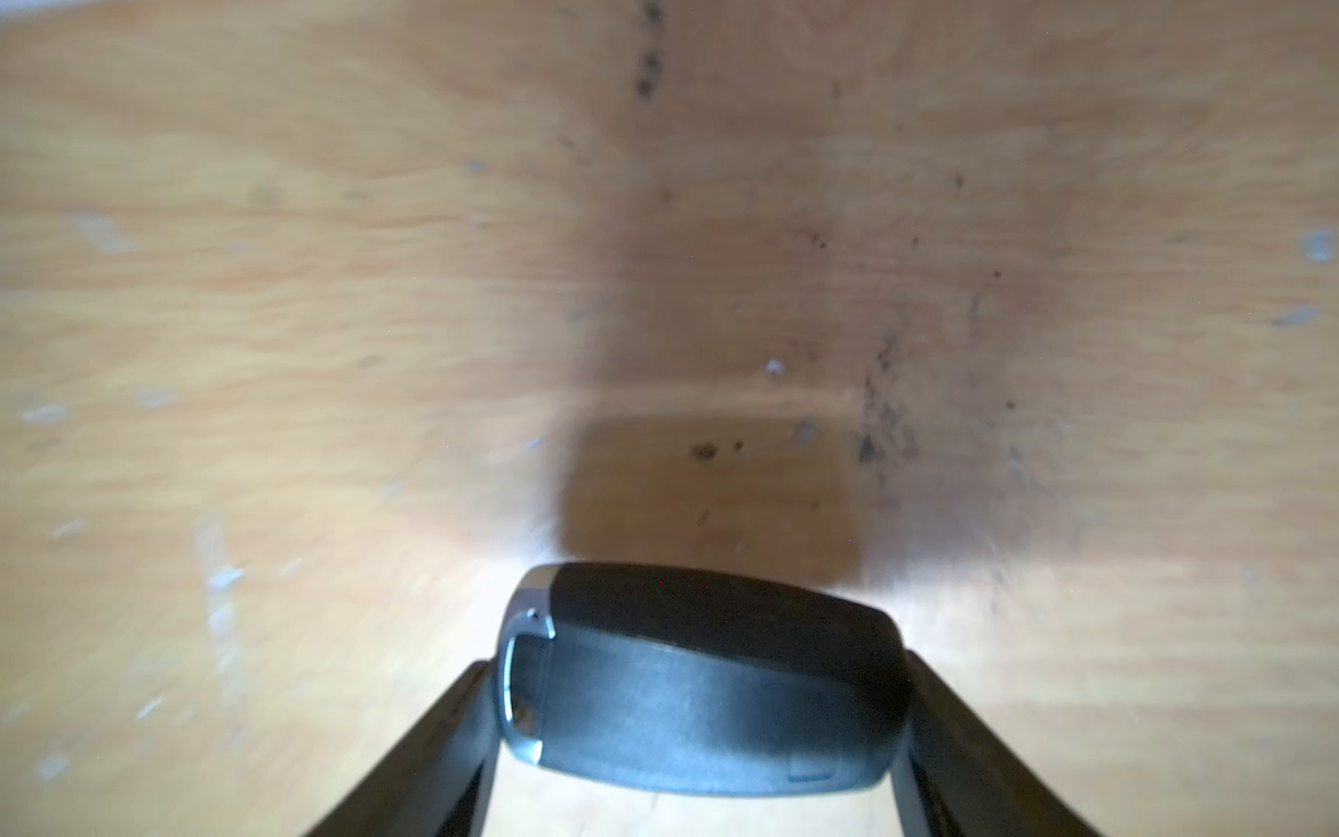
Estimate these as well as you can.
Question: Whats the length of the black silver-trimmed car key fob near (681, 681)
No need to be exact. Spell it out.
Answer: seven centimetres

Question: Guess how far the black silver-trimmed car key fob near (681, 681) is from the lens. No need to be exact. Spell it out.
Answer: eight centimetres

